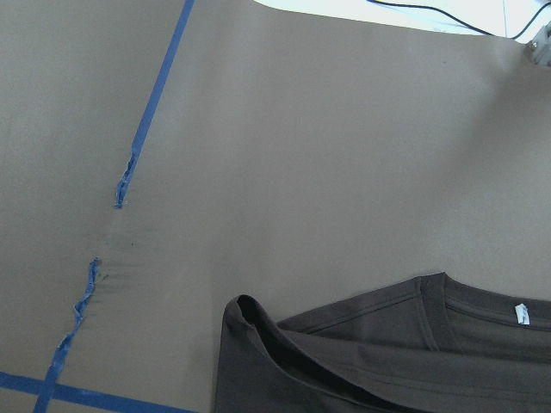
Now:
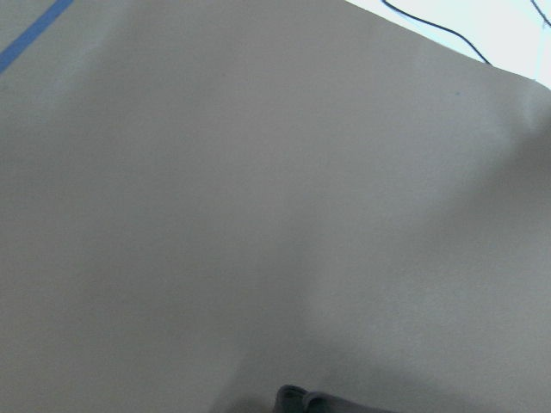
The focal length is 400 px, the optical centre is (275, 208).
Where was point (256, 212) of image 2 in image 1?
[333, 181]
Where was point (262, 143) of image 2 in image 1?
[321, 136]
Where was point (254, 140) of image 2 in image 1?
[316, 136]
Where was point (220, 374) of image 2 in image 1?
[344, 281]
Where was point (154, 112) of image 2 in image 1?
[247, 136]
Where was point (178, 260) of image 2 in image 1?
[295, 222]
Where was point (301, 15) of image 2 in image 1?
[318, 39]
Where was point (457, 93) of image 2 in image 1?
[444, 62]
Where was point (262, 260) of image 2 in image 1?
[346, 209]
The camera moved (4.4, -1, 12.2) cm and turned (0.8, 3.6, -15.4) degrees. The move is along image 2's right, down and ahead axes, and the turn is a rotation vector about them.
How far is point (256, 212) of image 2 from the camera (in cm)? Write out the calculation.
In image 1: (333, 181)
Lens distortion: small
Corrected for the turn = (333, 181) rotated by (-0.8, -3.6, 15.4) degrees = (312, 200)
Shift in x = 312 - 256 = 56 px
Pixels from centre = 312 - 275 = 37 px
Depth = (focal length * move right - pixels from centre * move ahead) / shift = (400 * 4.4 - 37 * 12.2) / 56 = (1760 - 451.4) / 56 = 1308.6 / 56 = 23.4 cm
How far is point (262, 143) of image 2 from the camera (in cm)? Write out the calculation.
In image 1: (321, 136)
Lens distortion: small
Corrected for the turn = (321, 136) rotated by (-0.8, -3.6, 15.4) degrees = (312, 153)
Shift in x = 312 - 262 = 50 px
Pixels from centre = 312 - 275 = 37 px
Depth = (focal length * move right - pixels from centre * move ahead) / shift = (400 * 4.4 - 37 * 12.2) / 50 = (1760 - 451.4) / 50 = 1308.6 / 50 = 26.2 cm
